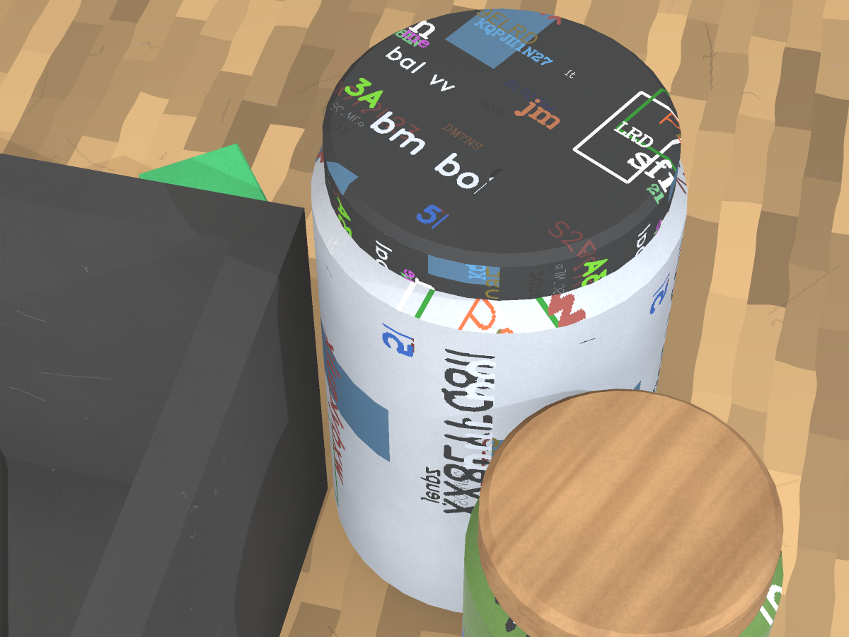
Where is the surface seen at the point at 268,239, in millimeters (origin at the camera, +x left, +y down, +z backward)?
(36, -18, -404)

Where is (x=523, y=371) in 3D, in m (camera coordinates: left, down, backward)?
(-0.022, 0.012, -0.386)

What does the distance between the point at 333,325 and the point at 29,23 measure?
0.269 metres

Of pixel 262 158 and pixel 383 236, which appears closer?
pixel 383 236

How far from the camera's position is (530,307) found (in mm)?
375

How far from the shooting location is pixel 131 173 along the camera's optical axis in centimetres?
58.1

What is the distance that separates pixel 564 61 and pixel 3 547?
0.582 ft

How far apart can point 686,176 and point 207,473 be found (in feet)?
0.860

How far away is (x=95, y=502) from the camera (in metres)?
0.498

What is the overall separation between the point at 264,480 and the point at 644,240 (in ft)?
0.364

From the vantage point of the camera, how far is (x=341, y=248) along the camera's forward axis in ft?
1.271

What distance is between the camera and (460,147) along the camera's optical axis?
0.382m

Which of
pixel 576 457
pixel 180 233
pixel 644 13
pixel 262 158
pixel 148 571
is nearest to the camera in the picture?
pixel 148 571

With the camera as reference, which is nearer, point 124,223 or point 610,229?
point 610,229

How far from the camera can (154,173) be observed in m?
0.537

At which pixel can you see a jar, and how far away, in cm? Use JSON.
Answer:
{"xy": [482, 262], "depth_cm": 36.3}

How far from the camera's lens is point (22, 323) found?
451 mm

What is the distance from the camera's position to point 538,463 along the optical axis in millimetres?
377
